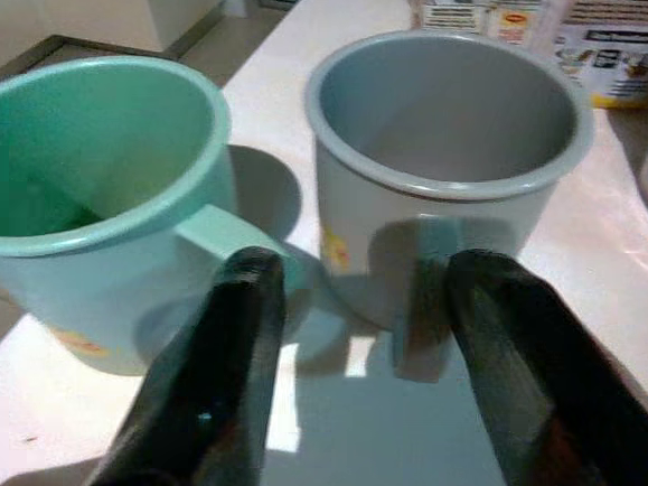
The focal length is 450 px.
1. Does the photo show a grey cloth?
No
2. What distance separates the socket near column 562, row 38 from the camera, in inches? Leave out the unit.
Socket not found
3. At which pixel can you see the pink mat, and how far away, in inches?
Pink mat not visible
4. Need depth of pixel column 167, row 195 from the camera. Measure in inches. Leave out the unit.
4.2
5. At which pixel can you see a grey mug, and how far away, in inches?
column 443, row 158, 7.2 inches
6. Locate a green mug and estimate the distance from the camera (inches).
column 96, row 189, 6.9 inches
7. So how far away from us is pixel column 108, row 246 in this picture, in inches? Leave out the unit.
4.1
